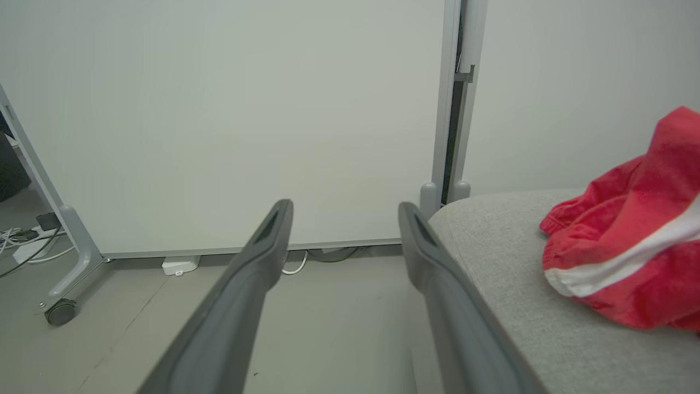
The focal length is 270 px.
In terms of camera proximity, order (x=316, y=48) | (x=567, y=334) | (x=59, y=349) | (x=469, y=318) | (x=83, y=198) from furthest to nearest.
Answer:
(x=83, y=198) > (x=59, y=349) > (x=316, y=48) > (x=567, y=334) > (x=469, y=318)

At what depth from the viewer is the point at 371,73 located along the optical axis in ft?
1.777

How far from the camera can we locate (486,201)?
37.1 centimetres

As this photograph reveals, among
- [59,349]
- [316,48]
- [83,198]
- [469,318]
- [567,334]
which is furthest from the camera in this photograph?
[83,198]

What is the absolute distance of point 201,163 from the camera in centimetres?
63.4

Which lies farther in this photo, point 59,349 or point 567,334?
point 59,349

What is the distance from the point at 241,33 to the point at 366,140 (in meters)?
0.323

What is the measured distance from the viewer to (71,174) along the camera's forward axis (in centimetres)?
64.6

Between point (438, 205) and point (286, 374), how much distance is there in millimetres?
516

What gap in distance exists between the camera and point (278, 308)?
2.160 ft

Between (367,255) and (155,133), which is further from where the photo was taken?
(367,255)

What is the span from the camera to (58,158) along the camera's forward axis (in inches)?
24.67

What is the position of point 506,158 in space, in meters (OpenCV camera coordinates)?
(0.376, -0.088, 0.628)

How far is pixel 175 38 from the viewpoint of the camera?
50.9cm

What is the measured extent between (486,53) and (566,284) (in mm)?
494

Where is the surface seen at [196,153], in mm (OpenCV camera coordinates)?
(-349, -98, 622)

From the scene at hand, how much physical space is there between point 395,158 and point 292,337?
46.3 cm

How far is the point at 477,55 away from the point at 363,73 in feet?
0.747

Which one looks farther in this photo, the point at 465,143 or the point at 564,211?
the point at 465,143

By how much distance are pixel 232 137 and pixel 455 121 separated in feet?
1.643

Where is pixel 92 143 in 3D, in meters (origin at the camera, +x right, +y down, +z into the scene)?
(-0.596, -0.123, 0.608)

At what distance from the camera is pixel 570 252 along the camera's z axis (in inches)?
7.22

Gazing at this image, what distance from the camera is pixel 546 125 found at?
586 millimetres
